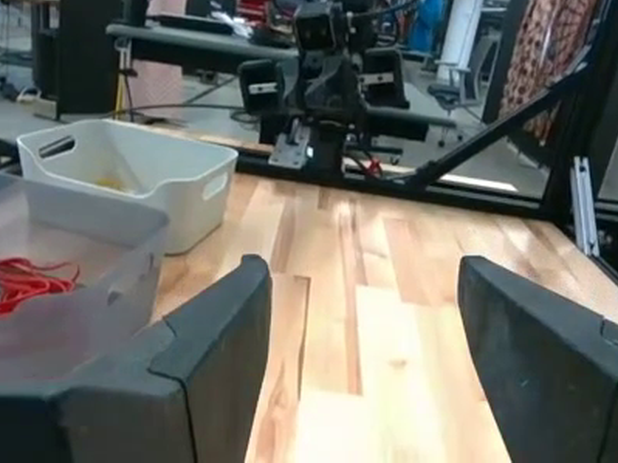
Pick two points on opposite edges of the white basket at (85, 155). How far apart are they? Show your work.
Actual span ~ 20.6 cm
Edges: (21, 157), (226, 207)
Span in the image = sqrt((226 - 21)**2 + (207 - 157)**2) = 211 px
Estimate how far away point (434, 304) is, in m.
0.48
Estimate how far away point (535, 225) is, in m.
0.75
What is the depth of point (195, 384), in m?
0.06
